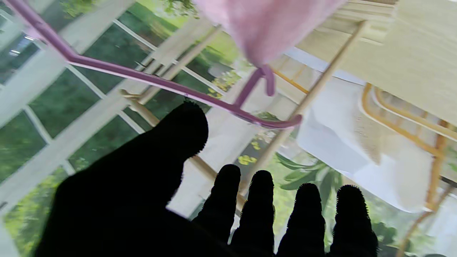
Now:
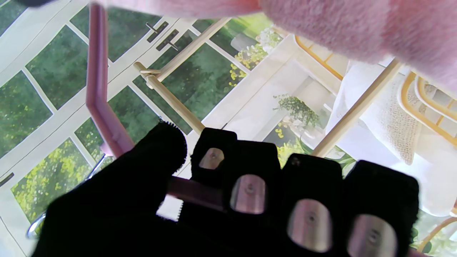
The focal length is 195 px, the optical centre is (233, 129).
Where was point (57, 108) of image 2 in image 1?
[53, 139]
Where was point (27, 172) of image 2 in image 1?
[19, 200]
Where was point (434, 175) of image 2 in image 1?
[403, 172]
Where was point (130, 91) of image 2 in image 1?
[119, 119]
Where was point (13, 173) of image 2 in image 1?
[6, 202]
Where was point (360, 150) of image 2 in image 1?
[330, 155]
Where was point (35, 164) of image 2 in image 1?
[27, 191]
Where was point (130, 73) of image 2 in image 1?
[120, 103]
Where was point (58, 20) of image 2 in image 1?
[59, 64]
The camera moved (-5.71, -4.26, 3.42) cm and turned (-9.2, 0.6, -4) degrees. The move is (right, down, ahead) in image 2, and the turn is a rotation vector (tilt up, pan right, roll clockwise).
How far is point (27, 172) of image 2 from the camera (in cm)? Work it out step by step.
Same point in image 1: (19, 200)
Lens distortion: too large to triangulate
Depth by eye ≈ 46.6 cm
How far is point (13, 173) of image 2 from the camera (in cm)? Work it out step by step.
Same point in image 1: (6, 202)
Lens distortion: too large to triangulate
Depth by eye ≈ 46.8 cm
